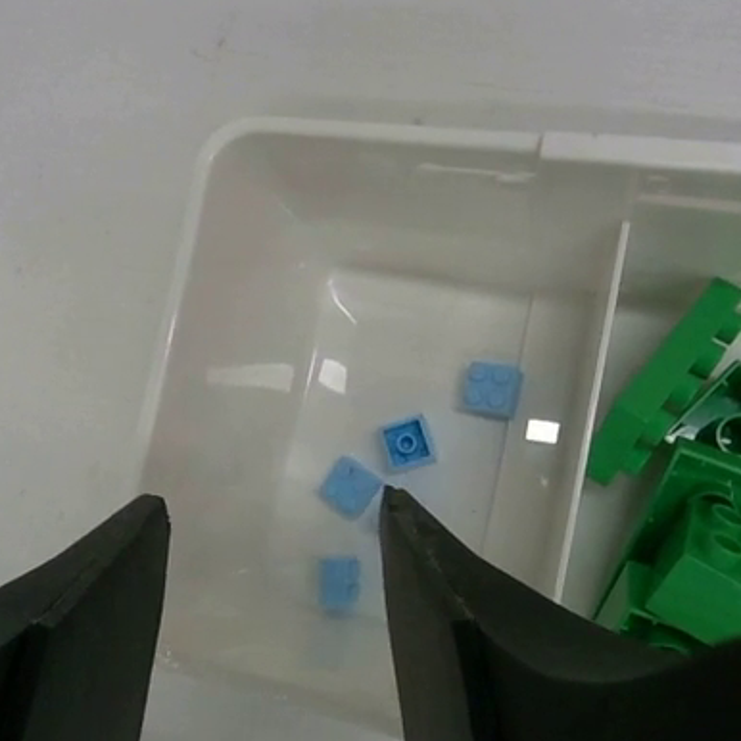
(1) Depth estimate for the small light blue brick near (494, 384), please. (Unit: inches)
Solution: 10
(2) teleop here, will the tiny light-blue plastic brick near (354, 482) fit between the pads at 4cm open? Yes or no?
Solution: yes
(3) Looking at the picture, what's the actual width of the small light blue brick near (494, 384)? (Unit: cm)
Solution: 2
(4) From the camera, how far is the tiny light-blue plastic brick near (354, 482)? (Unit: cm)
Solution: 26
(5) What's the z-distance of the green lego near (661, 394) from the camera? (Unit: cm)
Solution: 19
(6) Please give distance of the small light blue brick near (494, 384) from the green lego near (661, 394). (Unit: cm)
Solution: 6
